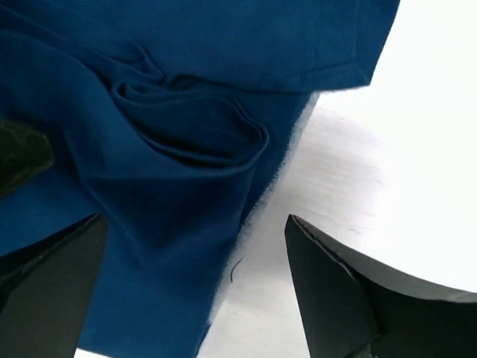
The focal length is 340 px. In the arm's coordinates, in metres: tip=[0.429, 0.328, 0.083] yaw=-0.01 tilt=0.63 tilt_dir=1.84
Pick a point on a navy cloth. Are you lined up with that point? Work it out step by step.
Navy cloth: at (168, 86)
Spot straight below the gripper: (213, 193)
Gap right in the image ≈ -0.024 m
Gap up in the image ≈ 0.058 m
Image right, in the arm's axes = (cos(yaw), sin(yaw)) = (cos(-0.01), sin(-0.01)) = (1.000, -0.010)
Image up, in the arm's axes = (-sin(yaw), cos(yaw)) = (0.010, 1.000)
Move = gap right * image right + gap up * image up = -0.024 * (1.000, -0.010) + 0.058 * (0.010, 1.000) = (-0.023, 0.058) m
New position = tip + move = (0.429, 0.328) + (-0.023, 0.058) = (0.406, 0.386) m
Length of the move = sqrt((-0.023)^2 + 0.058^2) = 0.062 m
Lined up (within 0.02 m)? 0.062 >= 0.02, so no
